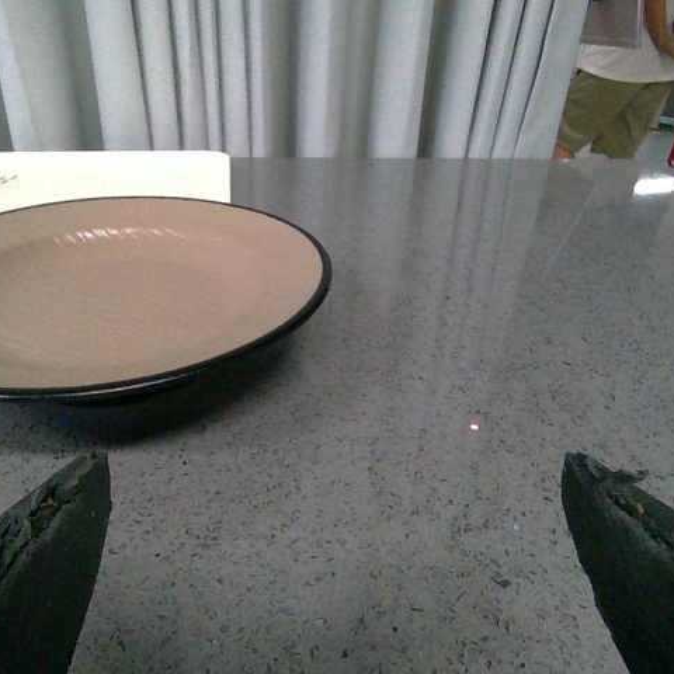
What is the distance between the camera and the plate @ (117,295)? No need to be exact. 31 cm.
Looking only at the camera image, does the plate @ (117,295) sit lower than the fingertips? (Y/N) N.
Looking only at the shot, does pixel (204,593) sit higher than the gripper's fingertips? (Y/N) N.
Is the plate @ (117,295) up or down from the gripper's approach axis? Down.
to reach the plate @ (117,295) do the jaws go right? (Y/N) N.
